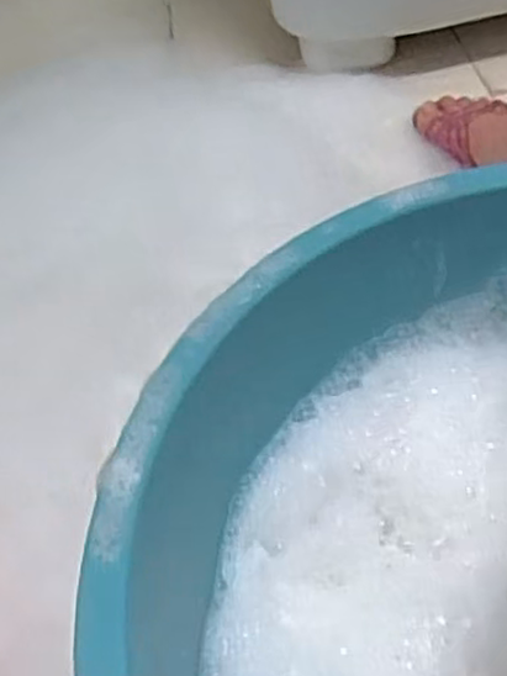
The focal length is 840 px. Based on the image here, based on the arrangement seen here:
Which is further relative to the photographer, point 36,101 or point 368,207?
point 36,101

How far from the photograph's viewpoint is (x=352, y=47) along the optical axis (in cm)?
77.1

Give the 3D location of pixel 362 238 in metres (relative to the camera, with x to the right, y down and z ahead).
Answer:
(0.054, -0.049, 0.412)

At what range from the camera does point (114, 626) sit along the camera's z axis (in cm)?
31.1

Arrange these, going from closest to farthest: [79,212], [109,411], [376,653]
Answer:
[376,653] → [109,411] → [79,212]

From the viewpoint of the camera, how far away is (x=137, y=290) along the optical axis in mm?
655

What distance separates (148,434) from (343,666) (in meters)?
0.133

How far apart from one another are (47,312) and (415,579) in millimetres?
355

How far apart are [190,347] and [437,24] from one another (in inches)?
20.02

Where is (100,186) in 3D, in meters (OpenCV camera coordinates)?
(-0.129, -0.128, 0.707)

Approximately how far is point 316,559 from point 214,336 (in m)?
0.121

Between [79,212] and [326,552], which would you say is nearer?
[326,552]

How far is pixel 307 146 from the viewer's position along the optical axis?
73.5cm

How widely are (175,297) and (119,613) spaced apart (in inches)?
14.10

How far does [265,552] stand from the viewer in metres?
0.411

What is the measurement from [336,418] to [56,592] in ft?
0.642

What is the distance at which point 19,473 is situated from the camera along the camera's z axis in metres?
0.566

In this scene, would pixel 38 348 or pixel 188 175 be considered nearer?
pixel 38 348

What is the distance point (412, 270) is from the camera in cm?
44.0

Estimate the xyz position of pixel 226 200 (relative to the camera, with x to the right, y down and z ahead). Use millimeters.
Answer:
(-23, -117, 707)

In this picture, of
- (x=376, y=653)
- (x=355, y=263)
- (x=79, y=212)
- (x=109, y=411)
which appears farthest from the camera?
(x=79, y=212)

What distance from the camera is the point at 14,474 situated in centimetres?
56.6

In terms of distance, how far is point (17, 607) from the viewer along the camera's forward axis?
50.0 cm
